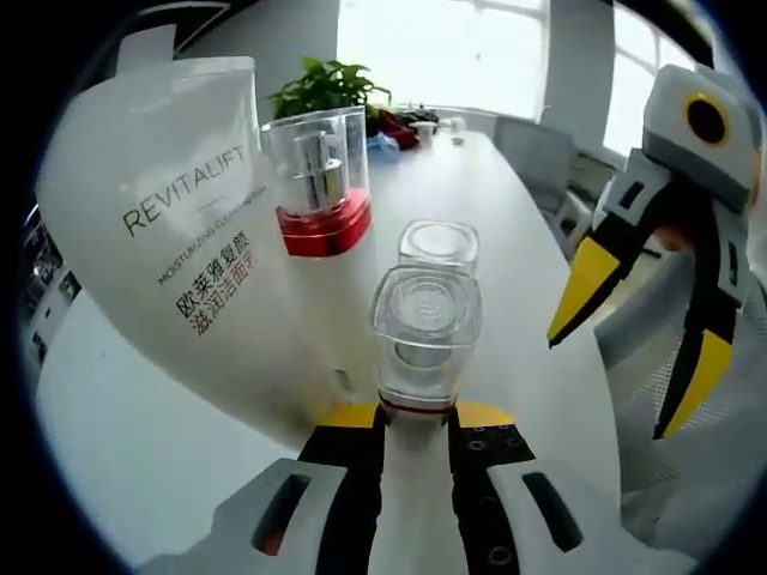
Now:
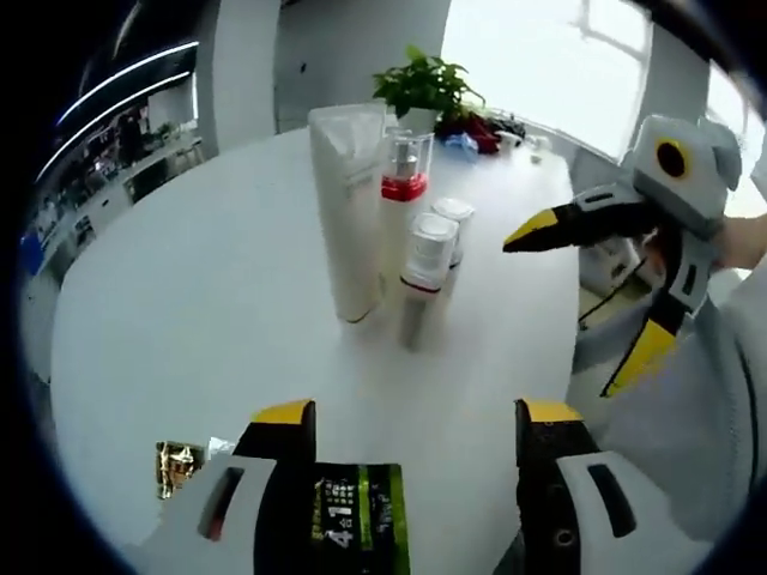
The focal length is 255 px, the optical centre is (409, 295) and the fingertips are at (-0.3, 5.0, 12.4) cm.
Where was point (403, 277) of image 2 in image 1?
[384, 397]
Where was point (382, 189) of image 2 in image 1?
[289, 242]
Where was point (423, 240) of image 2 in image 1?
[413, 348]
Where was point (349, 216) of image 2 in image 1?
[217, 352]
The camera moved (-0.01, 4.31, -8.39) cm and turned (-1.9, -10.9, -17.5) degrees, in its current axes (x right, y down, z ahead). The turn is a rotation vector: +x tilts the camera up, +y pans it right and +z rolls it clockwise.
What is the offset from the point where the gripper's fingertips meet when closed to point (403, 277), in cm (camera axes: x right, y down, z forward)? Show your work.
Same point in image 1: (384, 397)
Lens distortion: small
Without the rotation = (384, 397) rotated by (1.9, 10.9, 17.5) degrees = (404, 382)
Disparity in y = 382 − 277 = 105 px
Pixels from centre = 382 − 295 = 87 px
Depth = (focal length × move down − pixels from centre × move ahead) ÷ disparity = (255 × 4.31 − 87 × (-8.39)) ÷ 105 = (1099.05 − (-729.93)) ÷ 105 = 1828.98 ÷ 105 = 17.4 cm
Right of the camera = (x − centre x) × depth ÷ focal length = (403 − 409) × 17.4 ÷ 255 = -0.4 cm
Down from the camera = (y − centre y) × depth ÷ focal length = (277 − 295) × 17.4 ÷ 255 = -1.2 cm
Offset = (right, down, depth) − fingertips = (-0.4, -1.2, 17.4) − (-0.3, 5.0, 12.4) = (-0.1, -6.2, 5.0) cm
Would closing now pinch that exact spot? no
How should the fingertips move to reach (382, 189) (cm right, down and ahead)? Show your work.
Same point in image 1: (289, 242)
Lens distortion: too large to triangulate
Depth by eye ≈ 16.6 cm
Right of the camera ≈ -1.8 cm
Down from the camera ≈ -7.4 cm
Offset = (right, down, depth) − fingertips = (-1.8, -7.4, 16.6) − (-0.3, 5.0, 12.4) = (-1.5, -12.4, 4.2) cm
Would closing now pinch that exact spot? no
